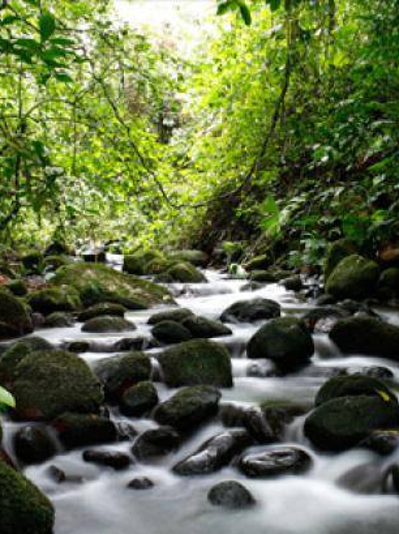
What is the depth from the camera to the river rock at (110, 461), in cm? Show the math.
Edge pixels: (82, 456), (132, 462)
Physical span parallel to the image plane ≈ 35.5 cm
Span in the image = sqrt((132 - 82)^2 + (462 - 456)^2) = 50 px
Focal length ≈ 540 px
Depth = focal length * physical span / span in the image = 540 * 35.5 / 50 = 383.4 cm
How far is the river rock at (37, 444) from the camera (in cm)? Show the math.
Edge pixels: (12, 445), (56, 445)
Physical span parallel to the image plane ≈ 31.0 cm
Span in the image = 56 - 12 = 44 px
Depth = focal length * physical span / span in the image = 540 * 31.0 / 44 = 380.5 cm
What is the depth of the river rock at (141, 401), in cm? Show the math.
Edge pixels: (119, 400), (159, 400)
Physical span parallel to the image plane ≈ 33.2 cm
Span in the image = 159 - 119 = 40 px
Depth = focal length * physical span / span in the image = 540 * 33.2 / 40 = 448.2 cm
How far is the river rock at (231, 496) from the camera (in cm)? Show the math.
Edge pixels: (206, 497), (255, 500)
Physical span parallel to the image plane ≈ 30.4 cm
Span in the image = sqrt((255 - 206)^2 + (500 - 497)^2) = 49 px
Depth = focal length * physical span / span in the image = 540 * 30.4 / 49 = 335.0 cm
